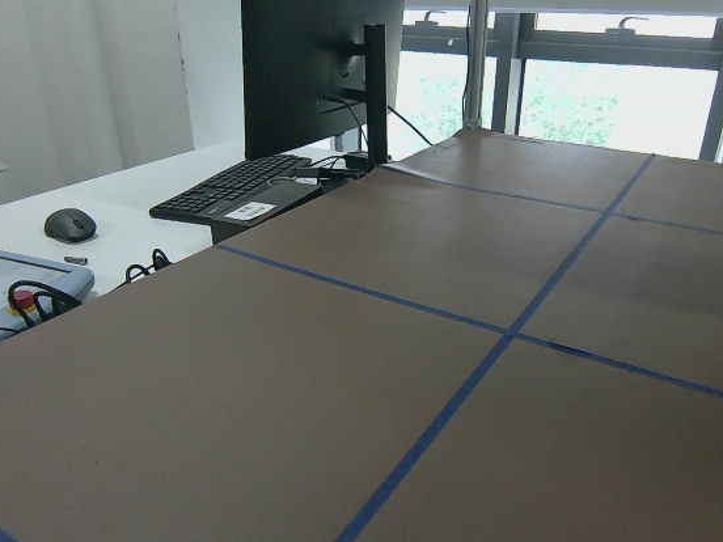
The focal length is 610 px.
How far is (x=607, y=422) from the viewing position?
18.37 inches

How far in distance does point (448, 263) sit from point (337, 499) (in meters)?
0.386

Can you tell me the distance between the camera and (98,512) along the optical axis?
1.289 ft

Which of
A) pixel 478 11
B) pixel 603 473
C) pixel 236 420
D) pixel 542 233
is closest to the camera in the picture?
pixel 603 473

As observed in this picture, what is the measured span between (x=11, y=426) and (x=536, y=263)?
560mm

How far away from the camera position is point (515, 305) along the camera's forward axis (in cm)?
63.6

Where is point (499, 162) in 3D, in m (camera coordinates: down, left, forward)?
(-0.199, -0.255, 1.119)

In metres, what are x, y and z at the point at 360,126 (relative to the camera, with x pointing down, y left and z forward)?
(-0.285, 0.001, 1.206)

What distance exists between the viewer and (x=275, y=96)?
0.955 m

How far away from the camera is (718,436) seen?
450 millimetres

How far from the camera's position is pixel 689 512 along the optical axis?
1.263ft

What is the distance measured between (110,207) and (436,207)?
537 mm

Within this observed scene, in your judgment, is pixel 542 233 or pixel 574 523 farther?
pixel 542 233

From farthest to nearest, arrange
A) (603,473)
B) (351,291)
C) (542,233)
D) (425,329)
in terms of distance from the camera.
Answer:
(542,233) → (351,291) → (425,329) → (603,473)

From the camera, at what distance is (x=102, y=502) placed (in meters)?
0.401

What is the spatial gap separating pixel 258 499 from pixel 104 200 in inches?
31.19

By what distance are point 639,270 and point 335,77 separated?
628mm

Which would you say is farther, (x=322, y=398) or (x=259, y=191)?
(x=259, y=191)

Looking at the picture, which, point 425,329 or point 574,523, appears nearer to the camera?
point 574,523

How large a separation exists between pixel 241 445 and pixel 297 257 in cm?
33.4

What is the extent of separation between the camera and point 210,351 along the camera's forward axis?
56.1cm

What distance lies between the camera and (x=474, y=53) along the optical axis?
1.266 m

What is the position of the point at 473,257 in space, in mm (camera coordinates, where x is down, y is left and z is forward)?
(-17, -138, 745)
